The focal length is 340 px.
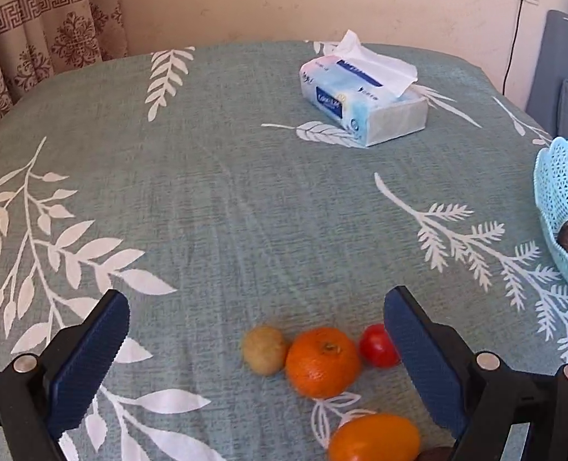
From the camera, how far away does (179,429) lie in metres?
0.16

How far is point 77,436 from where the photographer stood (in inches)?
5.60

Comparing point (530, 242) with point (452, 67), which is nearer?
point (530, 242)

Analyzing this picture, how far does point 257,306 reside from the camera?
0.21 m

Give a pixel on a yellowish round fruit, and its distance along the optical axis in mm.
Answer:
(265, 349), 173 mm

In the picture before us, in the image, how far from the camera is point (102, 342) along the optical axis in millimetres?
86

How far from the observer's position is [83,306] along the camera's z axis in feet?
0.65

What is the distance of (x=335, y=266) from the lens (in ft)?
0.77

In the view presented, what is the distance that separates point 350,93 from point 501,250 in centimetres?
20.4

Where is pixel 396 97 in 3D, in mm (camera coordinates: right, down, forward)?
(113, -127, 306)

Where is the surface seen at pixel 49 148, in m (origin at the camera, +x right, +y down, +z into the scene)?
(-0.265, -0.088, 0.313)

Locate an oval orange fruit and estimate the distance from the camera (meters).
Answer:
(374, 446), 0.130 meters

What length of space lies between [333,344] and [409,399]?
64mm

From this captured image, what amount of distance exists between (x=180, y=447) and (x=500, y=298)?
229 millimetres

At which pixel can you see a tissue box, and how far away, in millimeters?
[365, 103], 298 millimeters

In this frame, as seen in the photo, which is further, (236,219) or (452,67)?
(452,67)

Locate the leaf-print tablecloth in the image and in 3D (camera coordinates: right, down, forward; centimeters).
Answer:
(204, 191), at (-6.5, -3.2, 27.6)

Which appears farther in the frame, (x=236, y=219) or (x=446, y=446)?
(x=236, y=219)

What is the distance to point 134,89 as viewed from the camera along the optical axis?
0.39 m

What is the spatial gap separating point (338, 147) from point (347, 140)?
0.067 ft

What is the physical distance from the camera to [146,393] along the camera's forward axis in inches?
6.61

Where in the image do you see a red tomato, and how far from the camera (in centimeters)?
(378, 345), 17.6 centimeters
